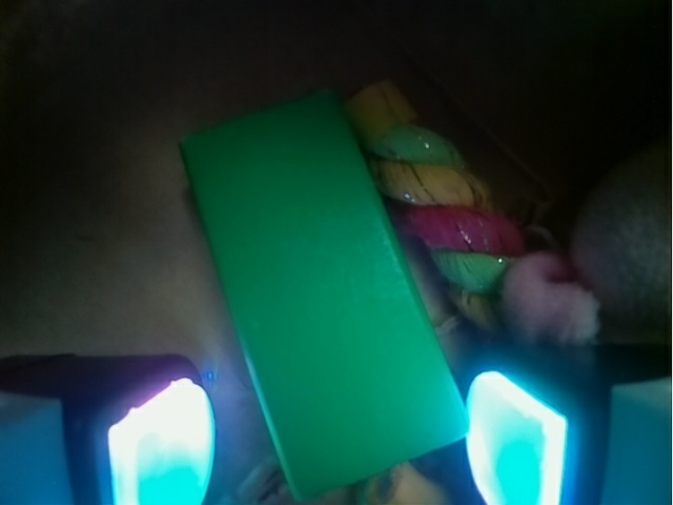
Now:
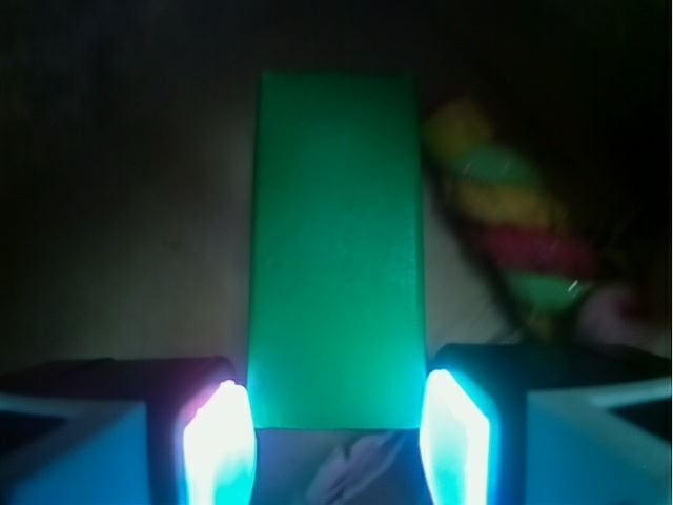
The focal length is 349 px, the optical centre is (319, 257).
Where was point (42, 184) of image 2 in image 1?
out of view
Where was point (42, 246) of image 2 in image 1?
out of view
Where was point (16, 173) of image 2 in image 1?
out of view
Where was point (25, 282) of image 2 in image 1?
out of view
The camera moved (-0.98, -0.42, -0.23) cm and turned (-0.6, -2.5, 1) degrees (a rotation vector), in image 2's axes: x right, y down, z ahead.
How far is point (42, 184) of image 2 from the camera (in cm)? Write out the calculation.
In image 1: out of view, so can't triangulate
Estimated depth ~ 7.7 cm
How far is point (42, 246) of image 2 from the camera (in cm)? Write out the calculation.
In image 1: out of view, so can't triangulate
Estimated depth ~ 7.5 cm
